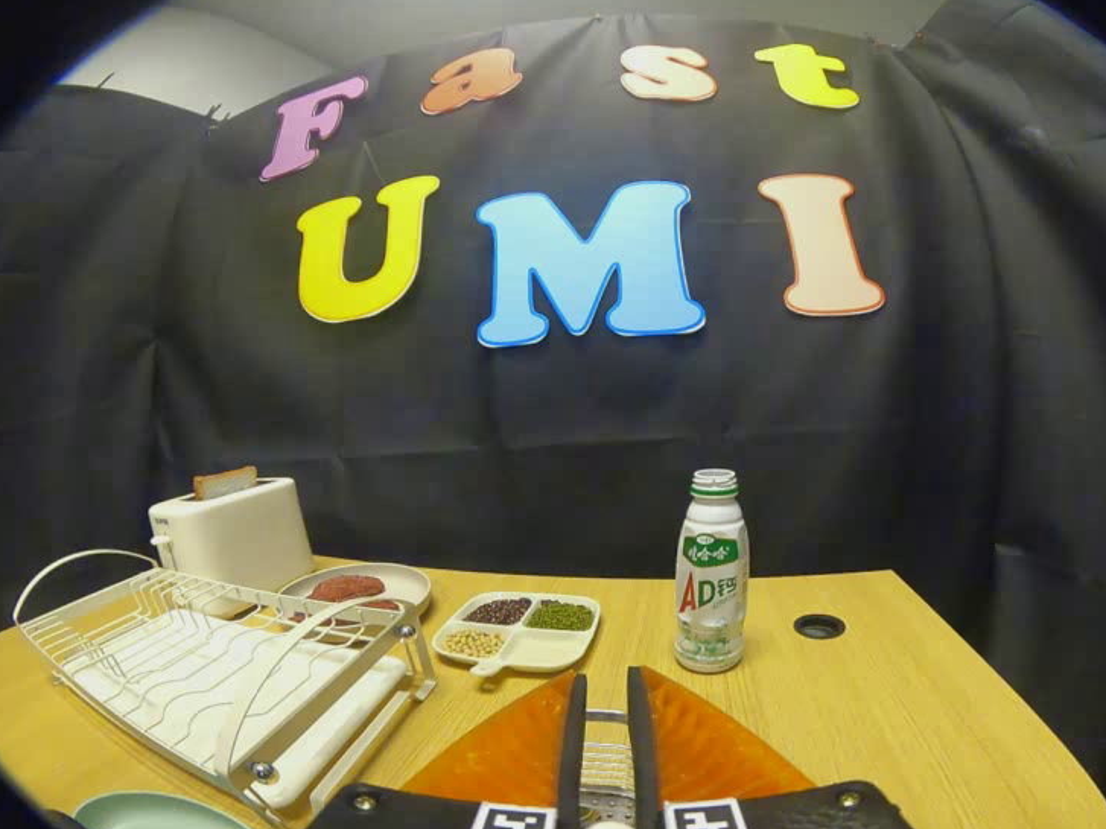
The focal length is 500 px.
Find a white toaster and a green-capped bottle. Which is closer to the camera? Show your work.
White toaster: at (222, 528), depth ≈ 46.3 cm
Green-capped bottle: at (711, 572), depth ≈ 38.5 cm
Comparison: 38.5 < 46.3
Answer: green-capped bottle
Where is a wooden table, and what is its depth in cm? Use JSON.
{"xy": [934, 732], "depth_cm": 26.0}
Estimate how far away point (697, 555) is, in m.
0.388
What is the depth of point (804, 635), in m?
0.460
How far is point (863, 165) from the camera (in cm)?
61.1
